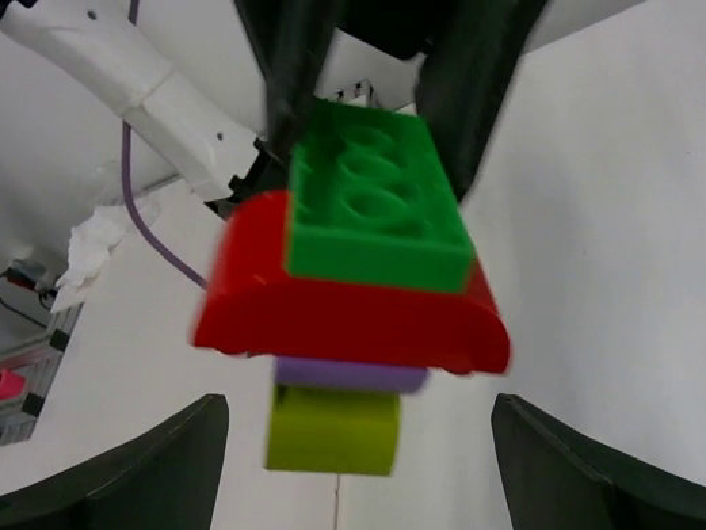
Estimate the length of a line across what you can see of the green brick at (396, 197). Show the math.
Physical span ≈ 3.1 cm
Edge pixels: (290, 186), (457, 204)
Span in pixels = sqrt((457 - 290)^2 + (204 - 186)^2) = 168 px
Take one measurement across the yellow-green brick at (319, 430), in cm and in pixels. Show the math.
Physical span ≈ 3.0 cm
Edge pixels: (269, 427), (398, 435)
Span in pixels = sqrt((398 - 269)^2 + (435 - 427)^2) = 129 px
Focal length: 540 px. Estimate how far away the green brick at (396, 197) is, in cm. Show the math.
Depth = focal length * physical span / span in pixels = 540 * 3.1 / 168 = 10.0 cm
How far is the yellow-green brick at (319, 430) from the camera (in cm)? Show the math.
Depth = focal length * physical span / span in pixels = 540 * 3.0 / 129 = 12.6 cm
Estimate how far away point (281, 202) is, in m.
0.11
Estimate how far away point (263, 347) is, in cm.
9.8
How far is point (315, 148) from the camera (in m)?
0.11
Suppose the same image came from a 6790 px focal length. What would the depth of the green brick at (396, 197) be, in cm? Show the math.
Depth = focal length * physical span / span in pixels = 6790 * 3.1 / 168 = 125.3 cm
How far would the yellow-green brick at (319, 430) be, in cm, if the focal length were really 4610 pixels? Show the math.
Depth = focal length * physical span / span in pixels = 4610 * 3.0 / 129 = 107.2 cm
